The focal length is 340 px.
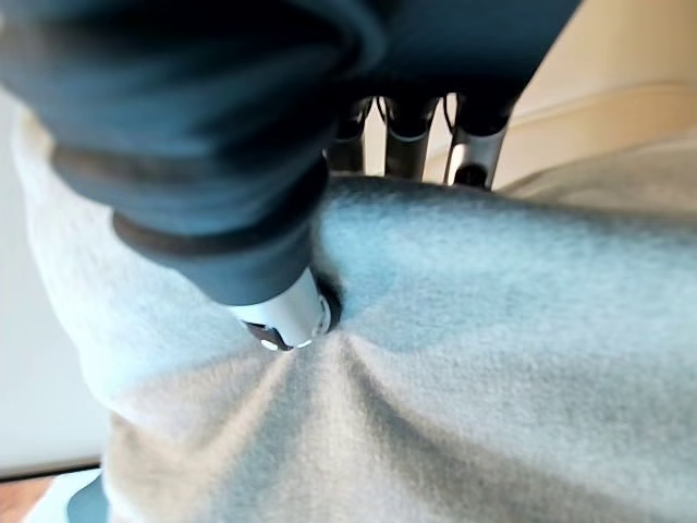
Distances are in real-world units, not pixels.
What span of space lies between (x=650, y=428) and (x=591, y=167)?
0.264 ft

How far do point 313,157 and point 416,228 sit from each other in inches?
1.67

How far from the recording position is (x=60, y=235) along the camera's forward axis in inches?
4.42

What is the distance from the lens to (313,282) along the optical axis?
0.344 feet

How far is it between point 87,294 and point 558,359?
0.149 m

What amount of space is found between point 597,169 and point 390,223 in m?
0.070

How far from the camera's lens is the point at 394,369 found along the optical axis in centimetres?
11.4

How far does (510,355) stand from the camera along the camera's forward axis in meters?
0.106

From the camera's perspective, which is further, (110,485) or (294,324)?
(110,485)

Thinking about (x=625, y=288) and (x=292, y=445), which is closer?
(x=625, y=288)

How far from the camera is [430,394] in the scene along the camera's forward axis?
110 millimetres

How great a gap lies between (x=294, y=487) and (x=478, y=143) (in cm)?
12.8

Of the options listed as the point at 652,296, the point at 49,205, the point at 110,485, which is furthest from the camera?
the point at 110,485

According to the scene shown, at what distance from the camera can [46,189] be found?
0.112m

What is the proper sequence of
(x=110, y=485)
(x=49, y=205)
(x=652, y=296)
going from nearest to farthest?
(x=652, y=296)
(x=49, y=205)
(x=110, y=485)

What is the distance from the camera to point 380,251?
105 millimetres

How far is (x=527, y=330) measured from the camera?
10.3cm

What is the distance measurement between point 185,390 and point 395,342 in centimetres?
7.6

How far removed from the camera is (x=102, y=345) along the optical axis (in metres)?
0.120

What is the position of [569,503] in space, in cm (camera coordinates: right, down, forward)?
(7.2, 6.9, 10.5)

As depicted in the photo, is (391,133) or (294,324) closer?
(294,324)

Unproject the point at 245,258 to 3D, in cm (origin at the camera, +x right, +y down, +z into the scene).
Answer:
(-1.7, -0.4, 7.0)

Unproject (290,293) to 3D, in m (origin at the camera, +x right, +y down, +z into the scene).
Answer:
(-0.012, 0.004, 0.096)
